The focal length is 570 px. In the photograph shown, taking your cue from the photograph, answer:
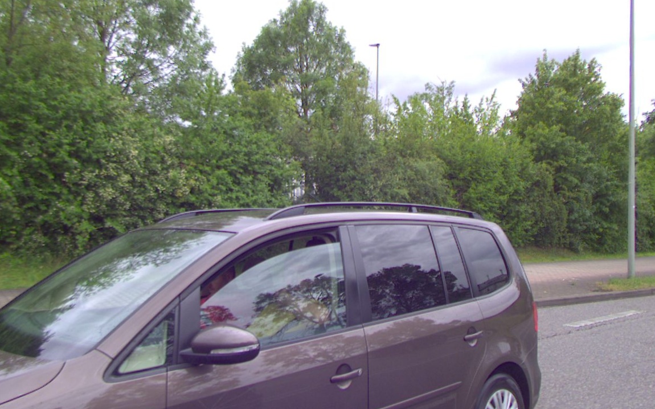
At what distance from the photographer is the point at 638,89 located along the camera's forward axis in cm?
1635

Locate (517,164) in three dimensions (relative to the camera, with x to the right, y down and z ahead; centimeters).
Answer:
(827, -167, 2479)

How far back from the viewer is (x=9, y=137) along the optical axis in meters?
13.1

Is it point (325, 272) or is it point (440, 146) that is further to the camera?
point (440, 146)

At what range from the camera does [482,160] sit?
76.3ft

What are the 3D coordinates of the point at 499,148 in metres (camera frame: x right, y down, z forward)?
(7.50, -2.35, 24.86)

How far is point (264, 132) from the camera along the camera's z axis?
17.2 meters

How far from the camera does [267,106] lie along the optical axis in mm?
17993

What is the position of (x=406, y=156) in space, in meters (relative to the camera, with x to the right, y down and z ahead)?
(2.97, -1.70, 21.30)

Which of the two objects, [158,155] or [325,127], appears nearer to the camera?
[158,155]

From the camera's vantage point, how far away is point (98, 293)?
333 centimetres

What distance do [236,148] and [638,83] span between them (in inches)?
457

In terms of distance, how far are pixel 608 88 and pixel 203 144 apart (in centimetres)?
2258

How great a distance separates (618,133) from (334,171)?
61.7 ft

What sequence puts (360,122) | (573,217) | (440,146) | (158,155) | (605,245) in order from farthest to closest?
(605,245), (573,217), (440,146), (360,122), (158,155)

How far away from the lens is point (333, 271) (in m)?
3.22

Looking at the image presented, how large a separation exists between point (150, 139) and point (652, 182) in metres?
30.6

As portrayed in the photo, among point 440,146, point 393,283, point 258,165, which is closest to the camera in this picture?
point 393,283

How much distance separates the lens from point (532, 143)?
24720 mm

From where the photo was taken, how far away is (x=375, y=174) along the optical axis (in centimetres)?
1992

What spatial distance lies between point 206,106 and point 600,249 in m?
22.4

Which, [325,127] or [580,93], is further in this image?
[580,93]

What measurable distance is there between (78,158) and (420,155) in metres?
13.0
